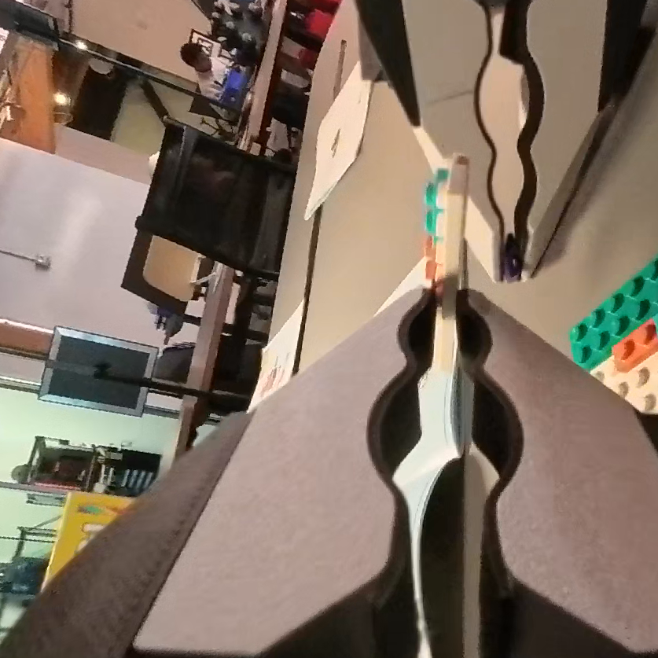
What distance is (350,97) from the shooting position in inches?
25.36

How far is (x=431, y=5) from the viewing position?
19.1 centimetres

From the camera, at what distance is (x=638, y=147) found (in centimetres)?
18.6

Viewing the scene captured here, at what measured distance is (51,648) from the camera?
0.228 feet

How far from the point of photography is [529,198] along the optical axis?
0.690ft

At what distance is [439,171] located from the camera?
0.402ft
